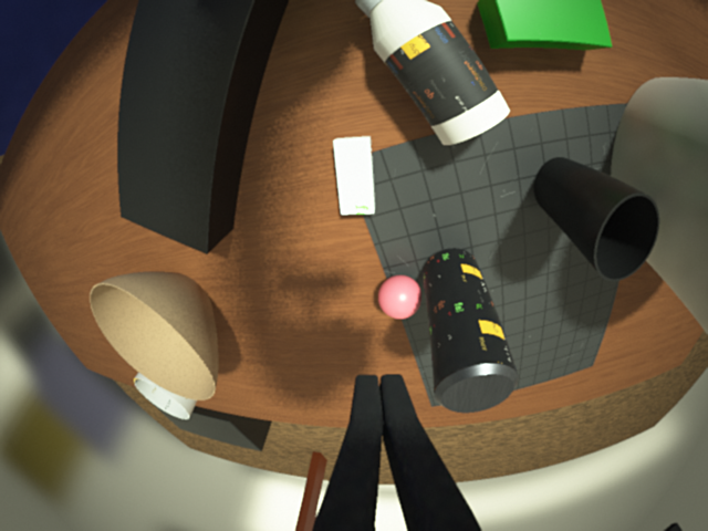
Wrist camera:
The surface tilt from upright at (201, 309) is 32 deg.
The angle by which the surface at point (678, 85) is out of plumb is 3 deg.
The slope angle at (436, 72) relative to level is 17 deg.
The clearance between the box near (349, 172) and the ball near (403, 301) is 6 centimetres.
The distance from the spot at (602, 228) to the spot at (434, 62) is 13 centimetres.
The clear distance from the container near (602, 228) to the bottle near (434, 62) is 6 centimetres.
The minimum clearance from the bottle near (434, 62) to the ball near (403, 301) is 12 centimetres.
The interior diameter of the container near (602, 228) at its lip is 6 centimetres.
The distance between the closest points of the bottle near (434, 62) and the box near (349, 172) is 4 centimetres.
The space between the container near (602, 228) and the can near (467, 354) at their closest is 7 centimetres.
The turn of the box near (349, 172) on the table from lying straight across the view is 85 deg.
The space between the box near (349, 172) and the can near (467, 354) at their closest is 7 centimetres.
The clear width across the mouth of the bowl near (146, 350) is 18 centimetres.
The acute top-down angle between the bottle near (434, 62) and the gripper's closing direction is 52 deg.
